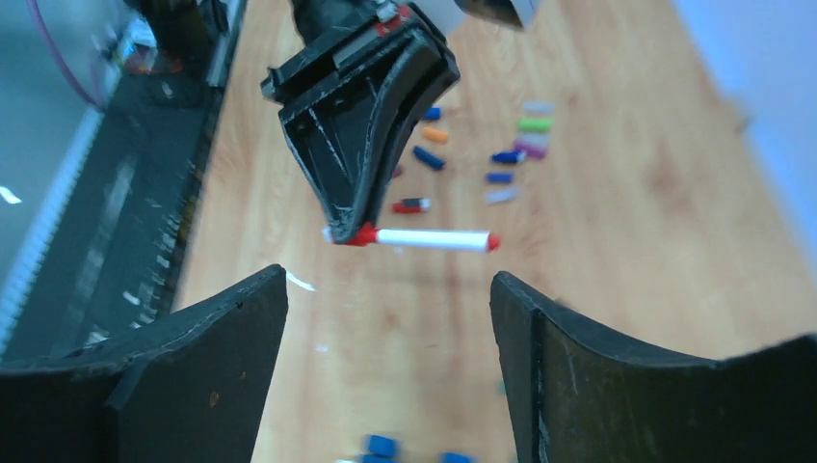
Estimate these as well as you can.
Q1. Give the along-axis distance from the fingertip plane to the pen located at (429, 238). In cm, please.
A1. 5.4 cm

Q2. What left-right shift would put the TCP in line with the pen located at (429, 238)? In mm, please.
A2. right: 19 mm

